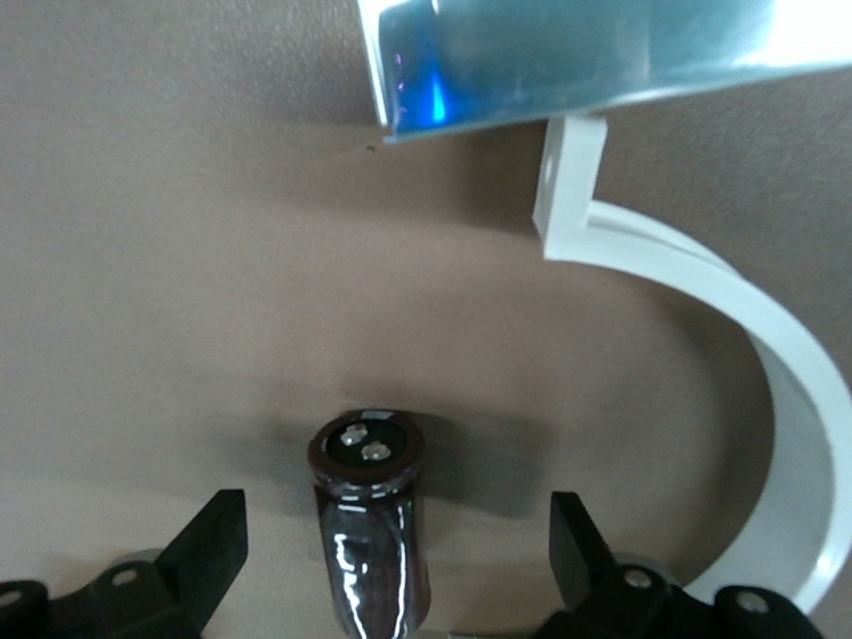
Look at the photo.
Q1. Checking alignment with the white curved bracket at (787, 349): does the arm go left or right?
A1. right

